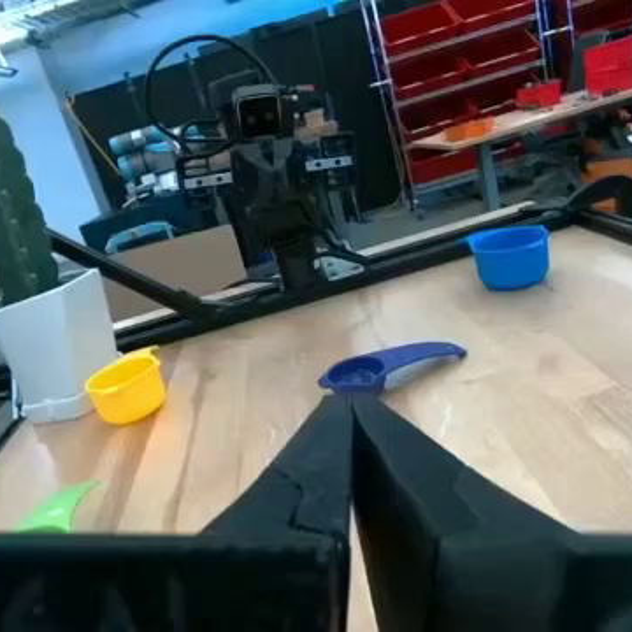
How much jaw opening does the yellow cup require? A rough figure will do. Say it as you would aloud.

seventy-two millimetres

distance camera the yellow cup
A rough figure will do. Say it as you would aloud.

five hundred fifty-two millimetres

